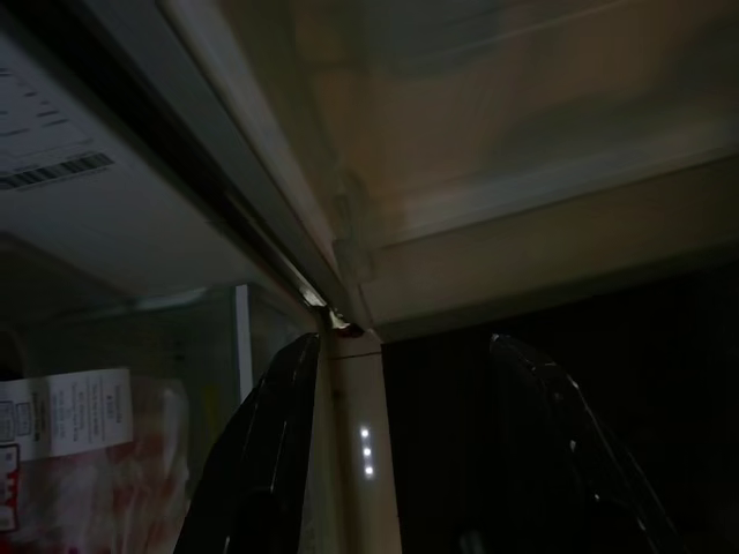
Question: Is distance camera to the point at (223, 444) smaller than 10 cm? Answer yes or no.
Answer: yes

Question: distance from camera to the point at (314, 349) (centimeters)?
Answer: Maybe 10.2 cm.

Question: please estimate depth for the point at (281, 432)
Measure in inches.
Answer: Roughly 3.0 in.

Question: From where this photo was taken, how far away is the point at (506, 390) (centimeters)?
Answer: Close to 9.9 cm.

